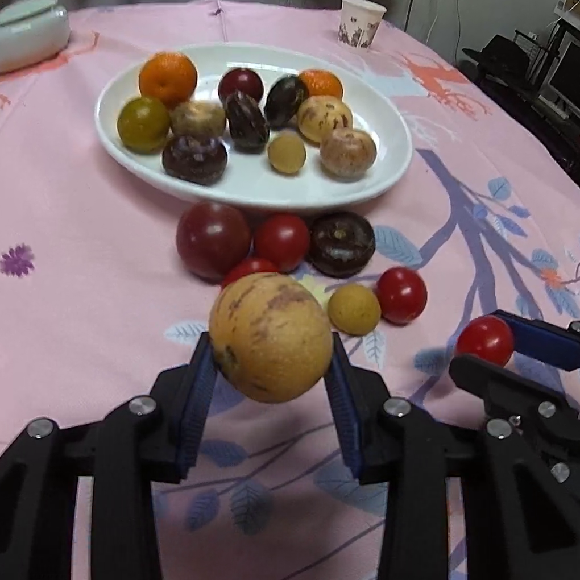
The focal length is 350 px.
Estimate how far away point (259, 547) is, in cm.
10.4
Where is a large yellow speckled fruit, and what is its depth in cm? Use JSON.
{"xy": [269, 330], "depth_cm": 9.2}
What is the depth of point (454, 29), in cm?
105.7
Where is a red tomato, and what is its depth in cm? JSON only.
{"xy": [399, 289], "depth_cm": 17.5}
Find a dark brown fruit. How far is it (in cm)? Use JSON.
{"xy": [342, 240], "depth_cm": 19.6}
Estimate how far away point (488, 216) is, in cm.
26.6
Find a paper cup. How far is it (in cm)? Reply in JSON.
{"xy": [361, 17], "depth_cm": 42.8}
